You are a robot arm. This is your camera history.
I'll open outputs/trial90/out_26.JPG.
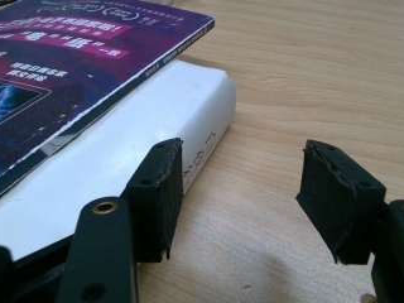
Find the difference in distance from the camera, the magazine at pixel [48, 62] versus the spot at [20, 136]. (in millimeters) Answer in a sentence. The gap is 40 millimeters.
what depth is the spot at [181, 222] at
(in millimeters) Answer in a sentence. The spot at [181, 222] sits about 136 millimeters away.
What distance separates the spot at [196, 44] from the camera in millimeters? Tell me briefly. Estimated at 269 millimeters.
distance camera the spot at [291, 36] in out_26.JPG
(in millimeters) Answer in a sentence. It's 276 millimeters away.
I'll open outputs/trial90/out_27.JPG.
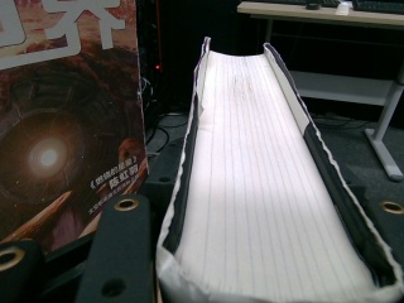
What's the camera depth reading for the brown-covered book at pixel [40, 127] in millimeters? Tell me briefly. Maybe 141 millimeters.
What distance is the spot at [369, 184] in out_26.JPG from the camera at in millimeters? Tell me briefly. Roughly 69 millimeters from the viewpoint.
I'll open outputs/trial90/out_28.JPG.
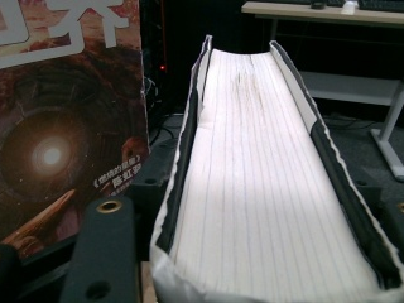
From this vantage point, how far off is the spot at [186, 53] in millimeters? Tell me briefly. About 1690 millimeters from the camera.
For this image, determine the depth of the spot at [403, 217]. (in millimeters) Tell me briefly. Close to 62 millimeters.
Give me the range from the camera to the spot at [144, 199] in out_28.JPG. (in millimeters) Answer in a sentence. Its depth is about 78 millimeters.
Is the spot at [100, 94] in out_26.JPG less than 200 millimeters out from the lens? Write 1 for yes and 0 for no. 1
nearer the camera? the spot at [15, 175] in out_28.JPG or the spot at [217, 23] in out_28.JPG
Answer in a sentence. The closer one is the spot at [15, 175] in out_28.JPG.
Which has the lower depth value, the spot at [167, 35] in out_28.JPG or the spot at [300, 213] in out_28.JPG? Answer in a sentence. The spot at [300, 213] in out_28.JPG is closer.
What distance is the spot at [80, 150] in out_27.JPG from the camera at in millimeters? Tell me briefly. Close to 164 millimeters.
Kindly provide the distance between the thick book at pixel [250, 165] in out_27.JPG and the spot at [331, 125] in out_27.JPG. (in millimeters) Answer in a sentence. They're about 1898 millimeters apart.
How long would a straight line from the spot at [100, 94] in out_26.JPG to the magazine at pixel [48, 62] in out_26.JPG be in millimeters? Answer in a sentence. It's about 46 millimeters.
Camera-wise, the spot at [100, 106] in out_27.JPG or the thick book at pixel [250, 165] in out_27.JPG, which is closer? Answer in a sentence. The thick book at pixel [250, 165] in out_27.JPG is the nearer one.
